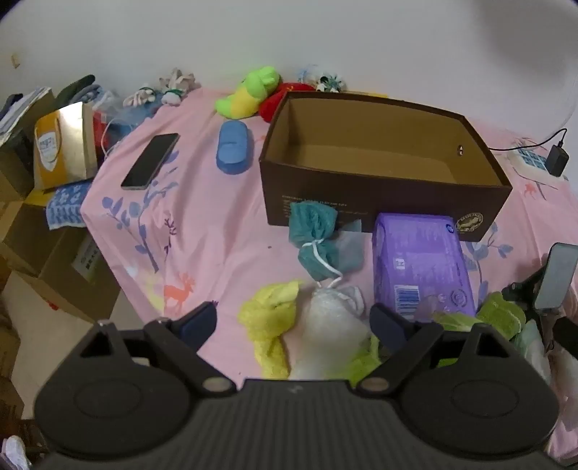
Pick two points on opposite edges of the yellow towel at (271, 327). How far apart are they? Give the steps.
Physical size ~ 4.7 cm
Endpoints: (241, 324), (289, 330)
Size in pixels = sqrt((289 - 241)**2 + (330 - 324)**2) = 48 px
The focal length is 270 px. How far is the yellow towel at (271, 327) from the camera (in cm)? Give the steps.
Distance from the camera = focal length * physical size / size in pixels = 270 * 4.7 / 48 = 26.4 cm
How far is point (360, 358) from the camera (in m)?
0.180
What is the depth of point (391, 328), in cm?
11.4
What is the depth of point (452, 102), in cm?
57.8
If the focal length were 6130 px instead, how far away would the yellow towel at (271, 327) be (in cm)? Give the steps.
Distance from the camera = focal length * physical size / size in pixels = 6130 * 4.7 / 48 = 600.2 cm
